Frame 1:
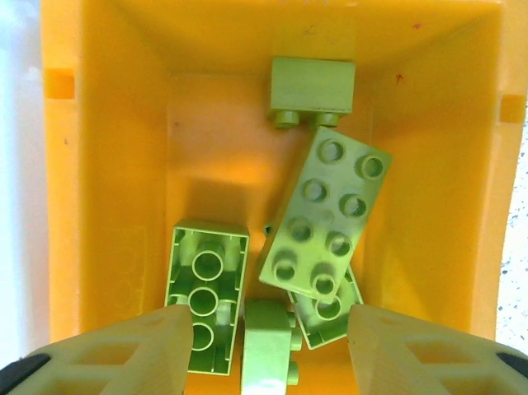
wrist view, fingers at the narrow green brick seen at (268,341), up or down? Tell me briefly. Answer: Should be down.
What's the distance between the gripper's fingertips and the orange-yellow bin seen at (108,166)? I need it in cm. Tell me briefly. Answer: Around 6.3 centimeters, I'd say.
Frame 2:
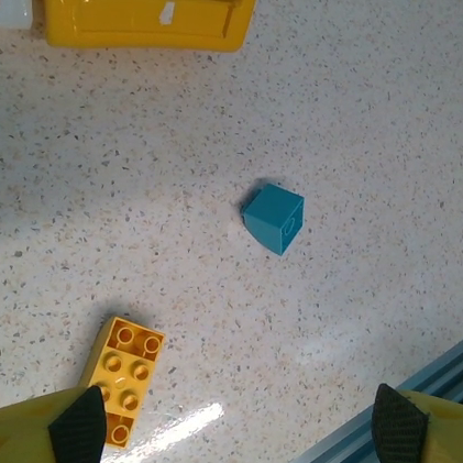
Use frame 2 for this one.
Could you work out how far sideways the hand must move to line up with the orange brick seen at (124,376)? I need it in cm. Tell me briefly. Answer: Looks like 6.1 centimeters left.
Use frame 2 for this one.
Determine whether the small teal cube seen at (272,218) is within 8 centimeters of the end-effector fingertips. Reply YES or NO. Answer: NO
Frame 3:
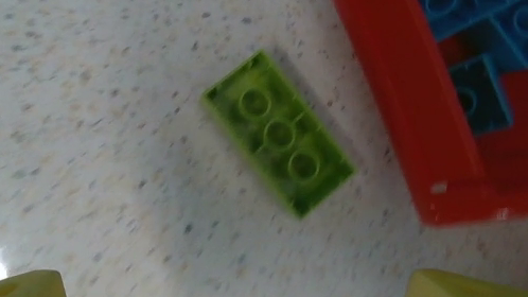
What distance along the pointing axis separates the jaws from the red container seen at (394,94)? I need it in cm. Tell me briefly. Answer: 8.6 centimeters.
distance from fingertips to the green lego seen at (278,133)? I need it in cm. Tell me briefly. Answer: About 8.7 centimeters.
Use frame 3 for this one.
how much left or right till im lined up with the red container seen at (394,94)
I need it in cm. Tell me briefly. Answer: Something like 6.4 centimeters right.
